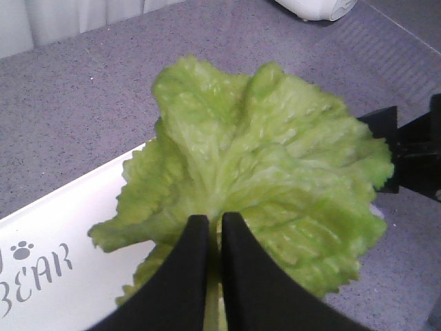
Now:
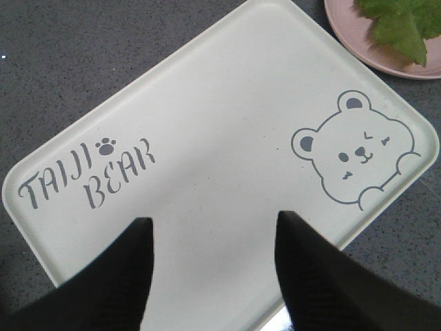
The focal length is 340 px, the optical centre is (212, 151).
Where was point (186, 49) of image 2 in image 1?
[117, 162]
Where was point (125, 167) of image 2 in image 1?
[39, 274]
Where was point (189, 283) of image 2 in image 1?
out of view
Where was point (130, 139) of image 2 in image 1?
[49, 244]
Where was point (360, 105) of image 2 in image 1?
hidden
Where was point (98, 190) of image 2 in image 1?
[5, 298]
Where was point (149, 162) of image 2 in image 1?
[66, 268]
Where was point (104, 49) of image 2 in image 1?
[36, 153]
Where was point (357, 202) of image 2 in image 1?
hidden
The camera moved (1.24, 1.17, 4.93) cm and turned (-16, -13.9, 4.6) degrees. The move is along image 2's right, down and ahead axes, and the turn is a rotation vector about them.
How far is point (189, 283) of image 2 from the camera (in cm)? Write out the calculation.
Same point in image 1: out of view, so can't triangulate
Estimated depth ≈ 31.3 cm
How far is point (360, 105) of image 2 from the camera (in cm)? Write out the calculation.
Same point in image 1: hidden, so can't triangulate
Estimated depth ≈ 36.6 cm
